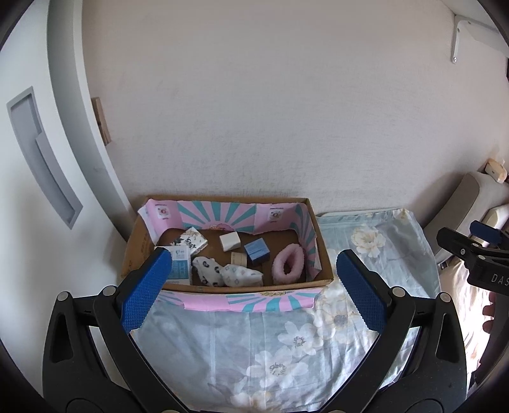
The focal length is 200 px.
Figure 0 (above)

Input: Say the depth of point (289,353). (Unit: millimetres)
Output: 242 millimetres.
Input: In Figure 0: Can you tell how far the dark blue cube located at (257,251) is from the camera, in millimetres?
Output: About 349 millimetres from the camera.
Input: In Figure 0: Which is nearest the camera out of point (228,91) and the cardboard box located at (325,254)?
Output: Point (228,91) is closer.
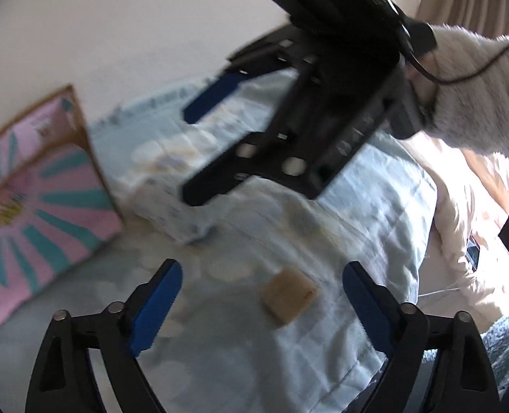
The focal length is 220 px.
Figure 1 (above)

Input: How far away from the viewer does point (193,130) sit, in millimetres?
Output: Estimated at 306 millimetres.
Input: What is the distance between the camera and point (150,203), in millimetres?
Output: I'd estimate 188 millimetres.
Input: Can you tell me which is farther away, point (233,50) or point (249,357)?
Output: Point (233,50) is more distant.
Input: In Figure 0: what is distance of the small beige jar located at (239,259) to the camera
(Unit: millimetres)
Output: The depth is 344 millimetres.
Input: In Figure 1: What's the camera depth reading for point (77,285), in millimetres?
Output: It's 156 millimetres away.
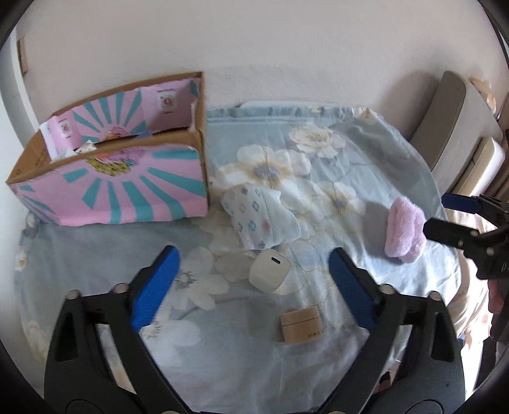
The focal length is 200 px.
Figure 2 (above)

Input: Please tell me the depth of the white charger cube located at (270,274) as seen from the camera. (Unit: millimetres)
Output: I'd say 152 millimetres.
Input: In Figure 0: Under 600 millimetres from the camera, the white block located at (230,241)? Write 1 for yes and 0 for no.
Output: 1
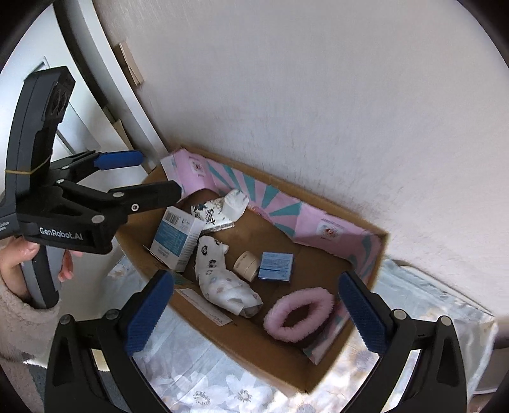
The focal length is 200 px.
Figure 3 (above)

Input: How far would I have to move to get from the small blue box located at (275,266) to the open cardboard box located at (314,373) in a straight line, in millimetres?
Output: Around 126 millimetres, point to point.
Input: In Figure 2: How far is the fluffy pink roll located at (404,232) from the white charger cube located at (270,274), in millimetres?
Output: That's roughly 166 millimetres.
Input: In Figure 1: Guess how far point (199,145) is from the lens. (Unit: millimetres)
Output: That's 288 millimetres.
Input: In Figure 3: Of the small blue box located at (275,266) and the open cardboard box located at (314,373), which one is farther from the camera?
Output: The small blue box is further.
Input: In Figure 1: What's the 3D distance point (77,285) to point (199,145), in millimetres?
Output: Somewhere around 229 millimetres.
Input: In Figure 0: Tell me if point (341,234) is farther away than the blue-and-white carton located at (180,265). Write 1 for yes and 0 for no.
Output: 1
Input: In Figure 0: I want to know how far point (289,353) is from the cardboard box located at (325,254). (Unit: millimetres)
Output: ~178 millimetres
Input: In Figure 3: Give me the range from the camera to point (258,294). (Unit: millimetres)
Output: The depth is 219 millimetres.
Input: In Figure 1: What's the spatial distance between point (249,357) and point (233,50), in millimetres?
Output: Roughly 450 millimetres in a straight line.
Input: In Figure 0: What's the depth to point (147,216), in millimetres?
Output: Somewhere near 324 millimetres.
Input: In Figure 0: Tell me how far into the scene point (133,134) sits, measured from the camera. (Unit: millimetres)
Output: I'd estimate 249 millimetres.
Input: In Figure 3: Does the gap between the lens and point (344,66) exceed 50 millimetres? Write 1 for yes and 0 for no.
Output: 1
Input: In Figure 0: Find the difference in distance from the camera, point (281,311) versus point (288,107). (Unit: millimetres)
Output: by 44 millimetres
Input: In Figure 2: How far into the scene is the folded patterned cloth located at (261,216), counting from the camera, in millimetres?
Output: 185 millimetres, roughly.
